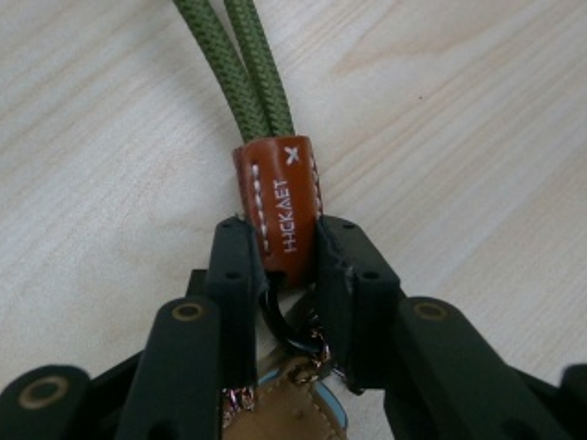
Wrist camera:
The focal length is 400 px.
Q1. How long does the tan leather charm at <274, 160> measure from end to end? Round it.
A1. It's about 3 cm long.

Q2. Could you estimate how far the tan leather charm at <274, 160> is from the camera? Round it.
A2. 8 cm or so.

